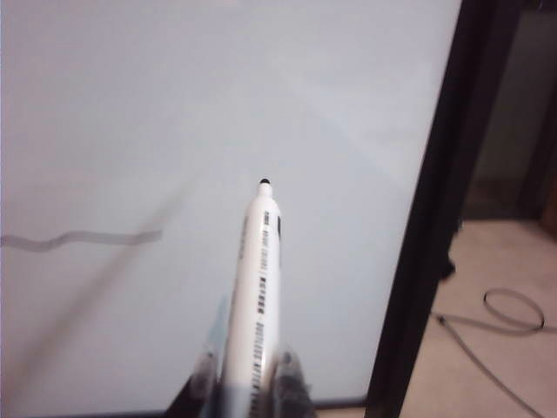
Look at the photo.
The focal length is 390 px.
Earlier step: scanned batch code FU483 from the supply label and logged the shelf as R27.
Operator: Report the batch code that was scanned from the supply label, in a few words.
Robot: Batch code FU483
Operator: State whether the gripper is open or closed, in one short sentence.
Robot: The gripper is closed around the object it is holding.
Operator: what is distance of the pen @ column 257, row 287 to the camera
Robot: 11.8 centimetres
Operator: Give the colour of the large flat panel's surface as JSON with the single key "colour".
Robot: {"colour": "white"}
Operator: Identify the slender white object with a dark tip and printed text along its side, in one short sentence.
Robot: It is a marker pen.
